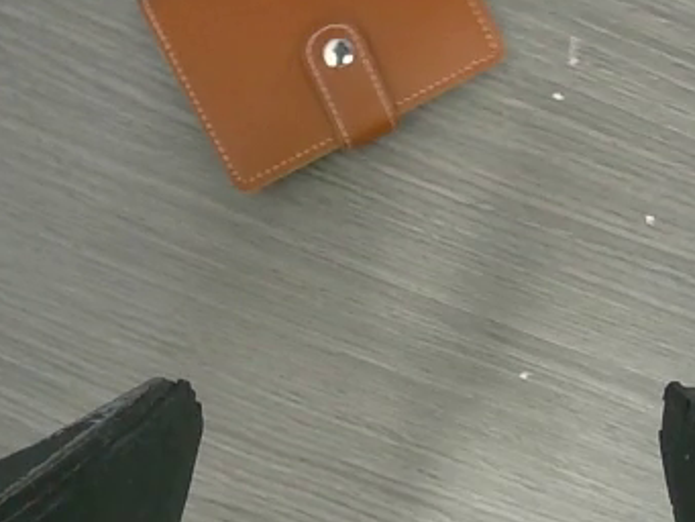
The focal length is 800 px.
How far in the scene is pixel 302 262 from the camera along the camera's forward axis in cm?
28.9

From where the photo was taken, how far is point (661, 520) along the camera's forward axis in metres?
0.273

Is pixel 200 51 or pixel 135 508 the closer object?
pixel 135 508

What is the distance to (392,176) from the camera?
28.9cm

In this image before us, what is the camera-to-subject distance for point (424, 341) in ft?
0.931

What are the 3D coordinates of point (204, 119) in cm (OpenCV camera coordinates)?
(-4.7, -4.7, 27.7)

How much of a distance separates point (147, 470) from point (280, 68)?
0.176m

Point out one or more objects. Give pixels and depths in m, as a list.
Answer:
- card holder (321, 49): 0.271 m

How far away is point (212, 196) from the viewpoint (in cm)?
29.3

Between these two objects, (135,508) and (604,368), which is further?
(604,368)

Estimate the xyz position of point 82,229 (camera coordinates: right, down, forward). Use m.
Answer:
(-0.093, -0.011, 0.296)

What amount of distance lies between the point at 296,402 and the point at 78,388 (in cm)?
7.7

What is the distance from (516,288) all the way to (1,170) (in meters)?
0.188

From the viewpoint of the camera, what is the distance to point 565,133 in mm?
285

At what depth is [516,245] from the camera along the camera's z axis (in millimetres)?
283

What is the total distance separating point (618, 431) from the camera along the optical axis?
0.276 m

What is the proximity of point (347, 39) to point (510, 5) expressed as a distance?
65mm
